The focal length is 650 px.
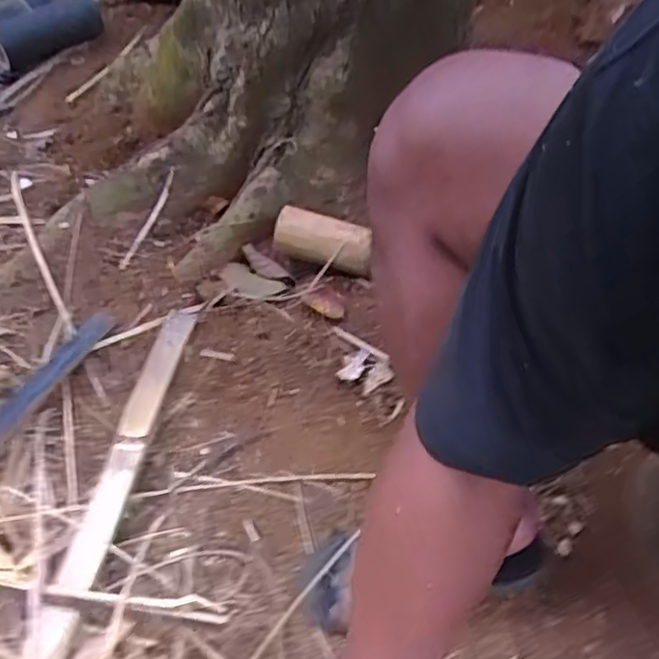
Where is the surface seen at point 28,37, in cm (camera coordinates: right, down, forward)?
(-64.2, -62.3, 138.4)

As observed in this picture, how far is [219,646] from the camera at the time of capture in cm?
67.8

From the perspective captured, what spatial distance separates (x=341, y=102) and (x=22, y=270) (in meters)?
0.533

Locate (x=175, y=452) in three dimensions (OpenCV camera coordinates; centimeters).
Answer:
(-19.0, 15.2, 80.0)

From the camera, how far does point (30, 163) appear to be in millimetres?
1187

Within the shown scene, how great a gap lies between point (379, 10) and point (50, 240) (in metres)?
0.591

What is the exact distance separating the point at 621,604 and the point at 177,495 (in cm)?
50.7

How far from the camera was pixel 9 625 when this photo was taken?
0.653m

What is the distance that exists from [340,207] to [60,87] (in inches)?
30.23

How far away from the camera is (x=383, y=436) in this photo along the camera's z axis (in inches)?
32.19

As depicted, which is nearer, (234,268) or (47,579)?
(47,579)

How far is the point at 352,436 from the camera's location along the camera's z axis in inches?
32.36

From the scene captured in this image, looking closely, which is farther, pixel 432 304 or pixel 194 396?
pixel 194 396

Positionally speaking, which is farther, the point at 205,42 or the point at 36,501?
the point at 205,42

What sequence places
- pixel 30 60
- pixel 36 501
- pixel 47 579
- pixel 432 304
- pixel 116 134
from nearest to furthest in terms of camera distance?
pixel 432 304 → pixel 47 579 → pixel 36 501 → pixel 116 134 → pixel 30 60

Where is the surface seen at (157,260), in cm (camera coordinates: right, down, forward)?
(-26.2, -10.6, 99.2)

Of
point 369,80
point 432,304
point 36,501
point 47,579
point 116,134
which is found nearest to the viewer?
point 432,304

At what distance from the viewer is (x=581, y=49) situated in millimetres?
1534

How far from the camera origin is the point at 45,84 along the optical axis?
1.399 metres

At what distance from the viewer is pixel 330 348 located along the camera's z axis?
88.5 cm

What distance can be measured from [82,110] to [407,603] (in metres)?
1.246

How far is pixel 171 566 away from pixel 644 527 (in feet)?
1.739

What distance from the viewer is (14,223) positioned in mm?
1094
